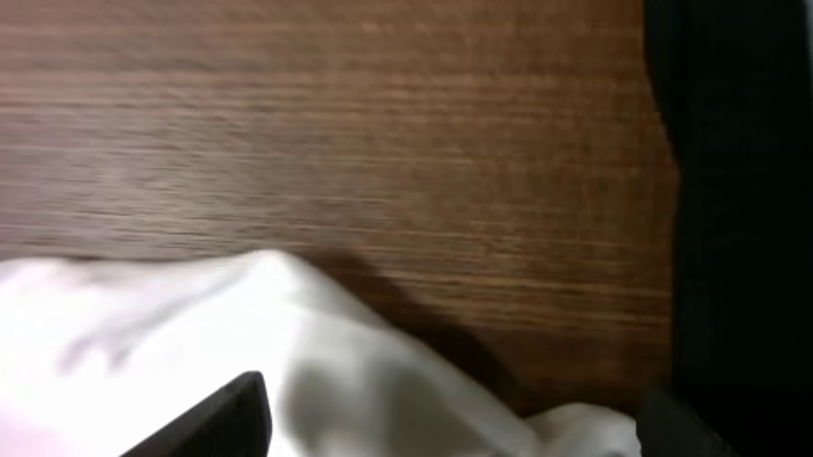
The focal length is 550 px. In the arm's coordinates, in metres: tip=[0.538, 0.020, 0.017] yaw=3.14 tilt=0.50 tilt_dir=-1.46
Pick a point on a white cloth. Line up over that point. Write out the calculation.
White cloth: at (80, 350)
Spot straight below the gripper: (471, 370)
Error right in the image: about -0.092 m
Error up in the image: about 0.002 m
Image right, in the arm's axes = (cos(yaw), sin(yaw)) = (cos(3.14), sin(3.14)) = (-1.000, 0.002)
Image up, in the arm's axes = (-sin(yaw), cos(yaw)) = (-0.002, -1.000)
Move = error right * image right + error up * image up = -0.092 * (-1.000, 0.002) + 0.002 * (-0.002, -1.000) = (0.092, -0.002) m
Target = tip + move = (0.538, 0.020) + (0.092, -0.002) = (0.630, 0.018) m
Distance to move = sqrt(0.092^2 + (-0.002)^2) = 0.092 m
Already lined up (within 0.02 m)? 0.092 >= 0.02, so no
